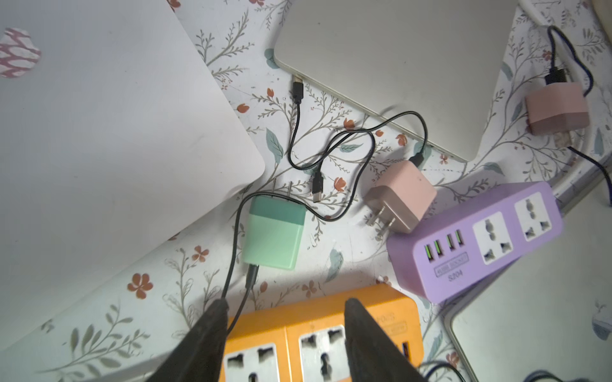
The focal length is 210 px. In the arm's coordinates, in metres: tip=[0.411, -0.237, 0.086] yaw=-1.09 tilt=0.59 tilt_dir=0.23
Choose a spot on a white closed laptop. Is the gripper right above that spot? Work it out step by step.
White closed laptop: pixel (98, 115)
Where the gripper would land: (275, 268)
Error right in the image ≈ -0.119 m
Error up in the image ≈ 0.100 m
Image right, in the arm's axes = (cos(yaw), sin(yaw)) = (cos(-1.09), sin(-1.09)) = (0.462, -0.887)
Image up, in the arm's axes = (-sin(yaw), cos(yaw)) = (0.887, 0.462)
Move = error right × image right + error up × image up = -0.119 × (0.462, -0.887) + 0.100 × (0.887, 0.462) = (0.034, 0.152) m
Target = tip + move = (0.411, -0.237) + (0.034, 0.152) = (0.445, -0.085) m
Distance to move = √(0.034² + 0.152²) = 0.156 m
Lined up (within 0.02 m)? 0.156 ≥ 0.02, so no
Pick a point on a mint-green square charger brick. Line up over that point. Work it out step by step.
Mint-green square charger brick: pixel (273, 241)
Where the gripper would land: (275, 268)
Error right in the image ≈ -0.003 m
Error up in the image ≈ 0.021 m
Image right, in the arm's axes = (cos(yaw), sin(yaw)) = (cos(-1.09), sin(-1.09)) = (0.462, -0.887)
Image up, in the arm's axes = (-sin(yaw), cos(yaw)) = (0.887, 0.462)
Move = error right × image right + error up × image up = -0.003 × (0.462, -0.887) + 0.021 × (0.887, 0.462) = (0.017, 0.012) m
Target = tip + move = (0.411, -0.237) + (0.017, 0.012) = (0.428, -0.225) m
Distance to move = √(0.017² + 0.012²) = 0.021 m
Lined up to begin with (within 0.02 m)? 0.021 ≥ 0.02, so no
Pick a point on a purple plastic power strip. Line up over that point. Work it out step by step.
Purple plastic power strip: pixel (473, 241)
Where the gripper would land: (275, 268)
Error right in the image ≈ 0.161 m
Error up in the image ≈ 0.019 m
Image right, in the arm's axes = (cos(yaw), sin(yaw)) = (cos(-1.09), sin(-1.09)) = (0.462, -0.887)
Image up, in the arm's axes = (-sin(yaw), cos(yaw)) = (0.887, 0.462)
Move = error right × image right + error up × image up = 0.161 × (0.462, -0.887) + 0.019 × (0.887, 0.462) = (0.091, -0.134) m
Target = tip + move = (0.411, -0.237) + (0.091, -0.134) = (0.502, -0.371) m
Distance to move = √(0.091² + (-0.134)²) = 0.162 m
Lined up to begin with (within 0.02 m)? 0.162 ≥ 0.02, so no
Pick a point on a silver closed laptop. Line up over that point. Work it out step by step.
Silver closed laptop: pixel (397, 50)
Where the gripper would land: (275, 268)
Error right in the image ≈ 0.103 m
Error up in the image ≈ 0.171 m
Image right, in the arm's axes = (cos(yaw), sin(yaw)) = (cos(-1.09), sin(-1.09)) = (0.462, -0.887)
Image up, in the arm's axes = (-sin(yaw), cos(yaw)) = (0.887, 0.462)
Move = error right × image right + error up × image up = 0.103 × (0.462, -0.887) + 0.171 × (0.887, 0.462) = (0.199, -0.012) m
Target = tip + move = (0.411, -0.237) + (0.199, -0.012) = (0.610, -0.249) m
Distance to move = √(0.199² + (-0.012)²) = 0.199 m
Lined up to begin with (within 0.02 m)? 0.199 ≥ 0.02, so no
